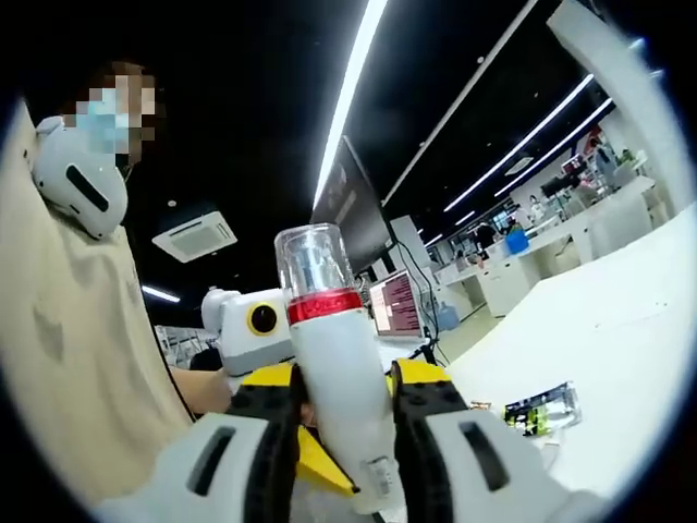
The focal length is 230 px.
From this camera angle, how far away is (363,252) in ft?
2.29

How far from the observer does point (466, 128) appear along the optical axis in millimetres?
2668

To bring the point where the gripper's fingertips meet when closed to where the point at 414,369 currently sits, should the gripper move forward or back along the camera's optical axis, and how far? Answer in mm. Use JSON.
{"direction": "back", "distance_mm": 36}

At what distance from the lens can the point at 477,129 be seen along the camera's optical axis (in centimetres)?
272.4

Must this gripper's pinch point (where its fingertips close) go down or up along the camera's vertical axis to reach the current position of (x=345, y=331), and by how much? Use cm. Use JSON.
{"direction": "up", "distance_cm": 2.5}

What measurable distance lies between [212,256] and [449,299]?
4.05 meters

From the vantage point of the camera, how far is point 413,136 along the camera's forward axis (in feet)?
8.64

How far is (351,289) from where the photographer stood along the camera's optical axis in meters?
0.10

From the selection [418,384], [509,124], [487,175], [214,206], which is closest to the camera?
[418,384]

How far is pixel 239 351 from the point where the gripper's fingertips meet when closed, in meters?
0.10

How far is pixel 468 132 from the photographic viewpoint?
9.139 feet

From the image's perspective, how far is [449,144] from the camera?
3.00 meters

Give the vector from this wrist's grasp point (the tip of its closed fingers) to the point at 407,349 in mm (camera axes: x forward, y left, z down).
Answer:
(531, -180, 220)

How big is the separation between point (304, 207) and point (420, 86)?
2264 millimetres

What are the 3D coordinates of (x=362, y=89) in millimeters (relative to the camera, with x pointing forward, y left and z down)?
(1736, -150, -1629)

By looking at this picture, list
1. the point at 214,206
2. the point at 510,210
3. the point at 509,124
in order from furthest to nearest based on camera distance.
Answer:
the point at 510,210 > the point at 509,124 > the point at 214,206

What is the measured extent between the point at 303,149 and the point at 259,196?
0.83m

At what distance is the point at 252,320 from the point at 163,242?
3.01 meters

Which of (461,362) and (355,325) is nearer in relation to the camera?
(355,325)

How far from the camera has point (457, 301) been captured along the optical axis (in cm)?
349.1

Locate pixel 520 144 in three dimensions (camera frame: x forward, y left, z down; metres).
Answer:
(3.249, -3.591, -2.409)

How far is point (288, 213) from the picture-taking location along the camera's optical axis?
3.21 metres

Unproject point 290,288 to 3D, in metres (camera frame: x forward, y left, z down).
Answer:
(0.106, 0.027, 0.013)

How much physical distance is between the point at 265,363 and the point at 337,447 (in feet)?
0.34

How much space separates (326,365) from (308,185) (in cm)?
292.7

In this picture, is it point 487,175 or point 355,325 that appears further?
point 487,175

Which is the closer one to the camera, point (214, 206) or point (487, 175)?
point (214, 206)
